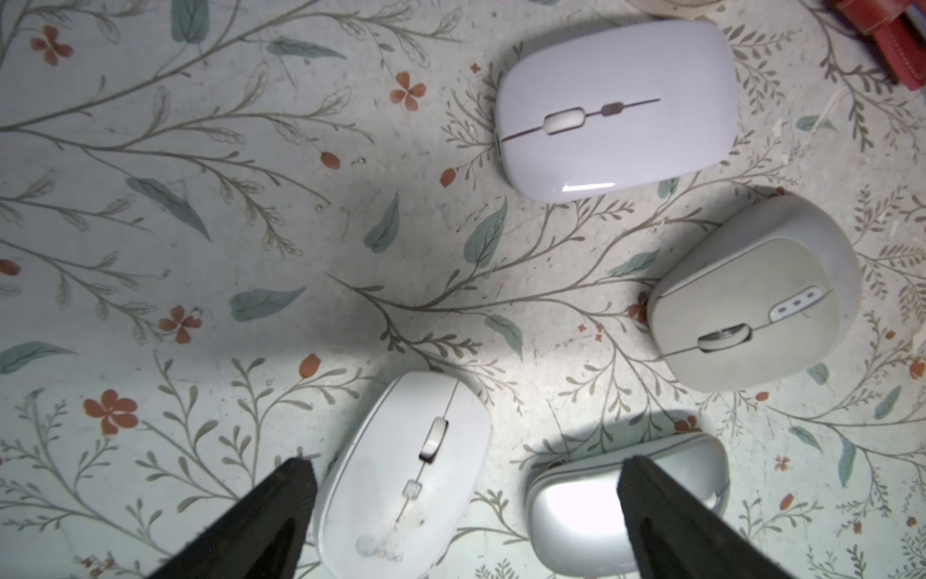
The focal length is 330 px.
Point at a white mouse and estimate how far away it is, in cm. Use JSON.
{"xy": [619, 113], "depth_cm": 12.5}
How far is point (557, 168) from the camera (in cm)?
13.0
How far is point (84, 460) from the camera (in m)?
0.138
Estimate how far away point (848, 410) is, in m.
0.191
